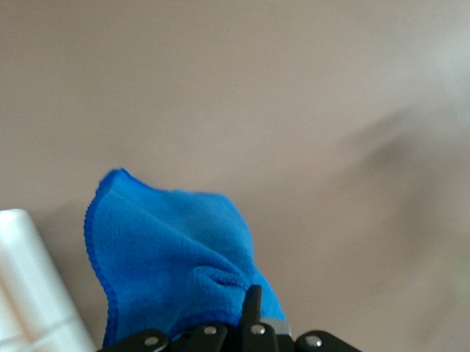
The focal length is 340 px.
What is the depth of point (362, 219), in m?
0.645
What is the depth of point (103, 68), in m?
0.445
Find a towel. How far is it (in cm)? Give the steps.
Location: (170, 252)
Opposite edges: (92, 263), (250, 235)
Size in the image = √((250 − 92)² + (263 − 235)²) = 160 px
True size ≈ 10.8 cm
Distance from the camera = focal length × true size / size in the image = 340 × 10.8 / 160 = 23.0 cm
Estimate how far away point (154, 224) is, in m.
0.232
